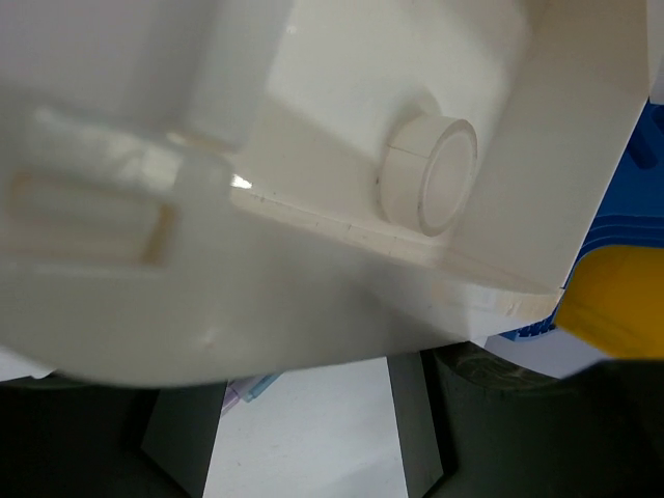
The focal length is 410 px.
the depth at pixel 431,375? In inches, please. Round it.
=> Approx. 3 in
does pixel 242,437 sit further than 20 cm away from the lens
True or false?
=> True
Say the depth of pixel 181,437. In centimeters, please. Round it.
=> Approx. 9 cm
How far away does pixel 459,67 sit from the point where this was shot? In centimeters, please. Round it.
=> Approx. 19 cm
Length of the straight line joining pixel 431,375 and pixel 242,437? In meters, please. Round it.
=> Approx. 0.25 m
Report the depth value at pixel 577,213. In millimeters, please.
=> Approx. 197 mm
